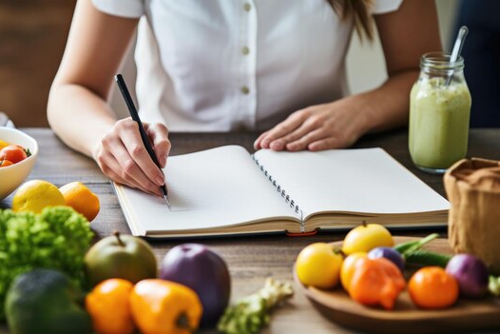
How wide does the hand have to open to take the glass jar (centimeters)? A rough figure will do. 7
Along whichever side is longest, how long is the purple eggplant at (200, 277) (centimeters)? A rough figure will do. 7
I need the length of the glass jar. In centimeters, please. A rough figure will do. 13
